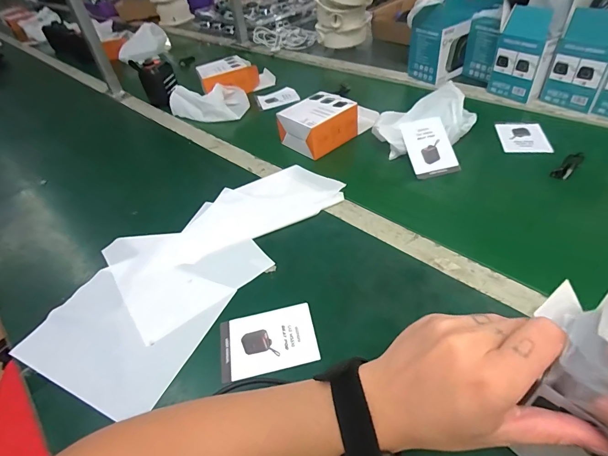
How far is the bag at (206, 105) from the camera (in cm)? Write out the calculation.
Endpoints: (169, 104), (249, 102)
True size: about 17.6 cm
Apparent size = sqrt((249 - 169)^2 + (104 - 102)^2) = 80 px
Focal length: about 350 px
Distance = focal length * true size / apparent size = 350 * 17.6 / 80 = 77.0 cm
